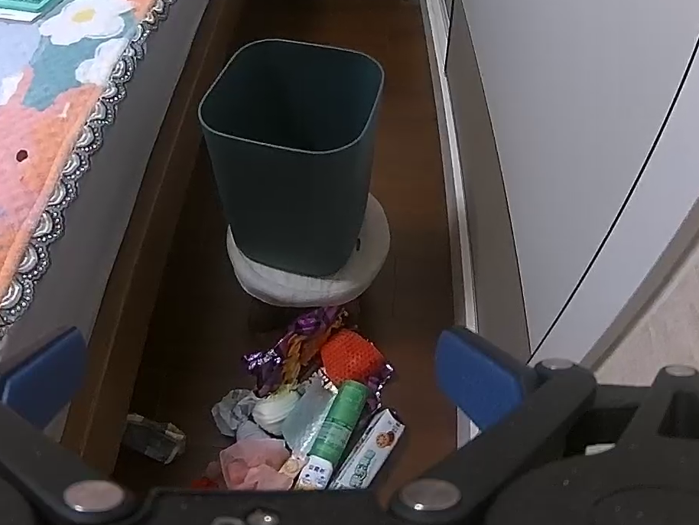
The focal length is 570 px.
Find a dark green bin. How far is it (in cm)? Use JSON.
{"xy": [293, 161], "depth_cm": 66.8}
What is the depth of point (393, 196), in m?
1.177
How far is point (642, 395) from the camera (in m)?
0.078
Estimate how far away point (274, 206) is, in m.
0.751
